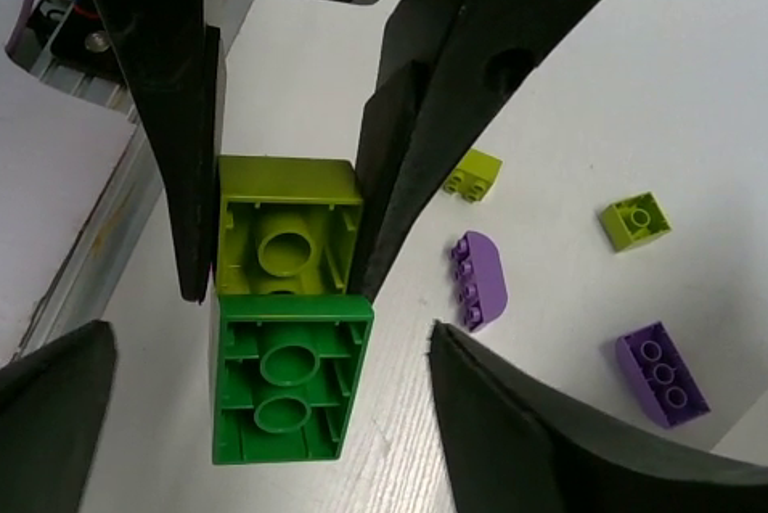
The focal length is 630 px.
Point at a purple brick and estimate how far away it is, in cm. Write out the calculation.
Location: (662, 386)
Edges: (633, 331), (683, 421)
Size in the image = √((683 − 633)² + (421 − 331)²) = 103 px
Physical size ≈ 6.4 cm
Depth = focal length × physical size / size in the image = 630 × 6.4 / 103 = 39.1 cm
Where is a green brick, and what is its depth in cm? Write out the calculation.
Location: (291, 211)
Edges: (220, 225), (357, 229)
Size in the image = √((357 − 220)² + (229 − 225)²) = 137 px
Physical size ≈ 3.0 cm
Depth = focal length × physical size / size in the image = 630 × 3.0 / 137 = 13.8 cm
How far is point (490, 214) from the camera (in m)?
0.459
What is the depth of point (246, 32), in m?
0.505
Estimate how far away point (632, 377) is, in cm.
41.2
